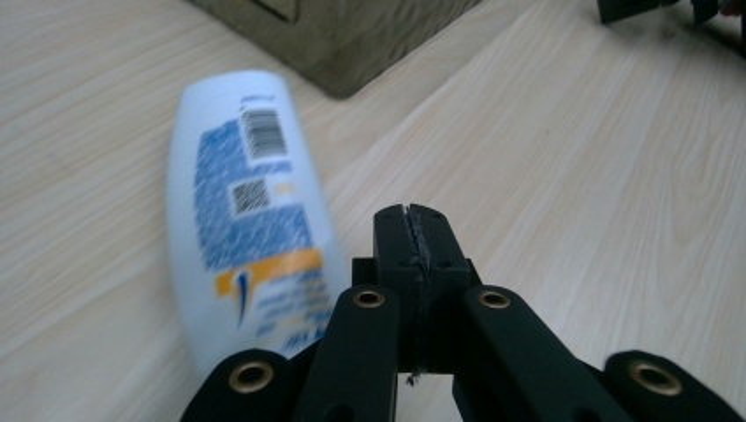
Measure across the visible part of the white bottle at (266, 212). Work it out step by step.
Physical size ≈ 5.8 cm
Opposite edges: (170, 239), (322, 197)
Apparent size = √((322 − 170)² + (239 − 197)²) = 158 px
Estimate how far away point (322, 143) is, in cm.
20.3
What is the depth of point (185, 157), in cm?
15.2
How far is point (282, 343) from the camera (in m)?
0.114
